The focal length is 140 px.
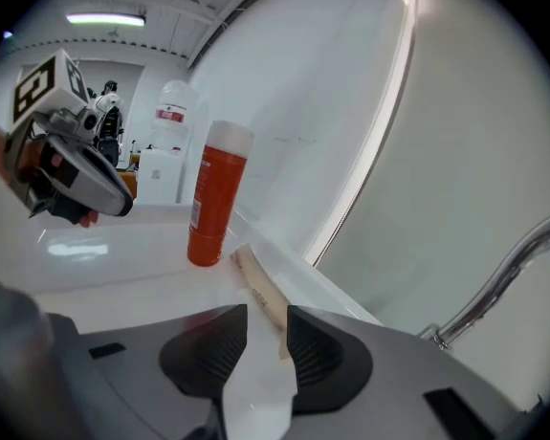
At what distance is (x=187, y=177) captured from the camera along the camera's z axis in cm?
89.5

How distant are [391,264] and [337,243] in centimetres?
14.0

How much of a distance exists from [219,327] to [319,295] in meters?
0.197

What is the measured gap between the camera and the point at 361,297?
30.1cm

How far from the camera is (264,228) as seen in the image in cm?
32.2

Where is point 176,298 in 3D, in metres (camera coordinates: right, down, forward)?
(-0.135, 0.107, 0.157)

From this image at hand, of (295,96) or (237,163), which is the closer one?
(237,163)

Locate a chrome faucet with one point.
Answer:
(510, 269)

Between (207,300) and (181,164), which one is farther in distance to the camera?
(181,164)

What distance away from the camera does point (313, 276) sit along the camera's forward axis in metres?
0.230

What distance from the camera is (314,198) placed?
0.897 feet

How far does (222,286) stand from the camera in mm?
203

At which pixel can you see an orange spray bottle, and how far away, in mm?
[216,198], 181 mm

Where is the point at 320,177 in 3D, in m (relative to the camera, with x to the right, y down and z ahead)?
(0.084, -0.078, 0.255)

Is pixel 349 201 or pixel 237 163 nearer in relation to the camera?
pixel 237 163

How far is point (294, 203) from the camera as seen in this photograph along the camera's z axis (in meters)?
0.289

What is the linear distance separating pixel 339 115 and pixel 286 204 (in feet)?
0.634

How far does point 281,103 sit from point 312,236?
1.060 ft

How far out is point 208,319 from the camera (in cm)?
6.5
